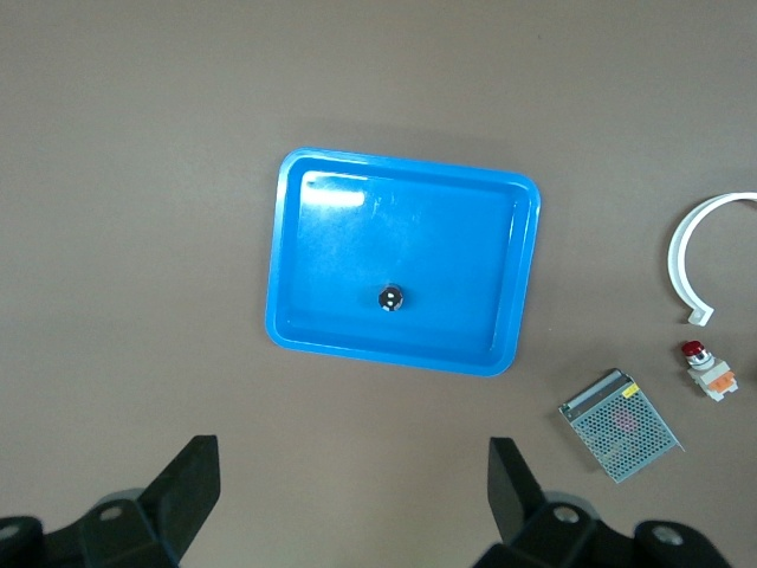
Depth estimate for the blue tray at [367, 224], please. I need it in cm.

roughly 61.5 centimetres

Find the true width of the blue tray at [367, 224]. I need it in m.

roughly 0.332 metres

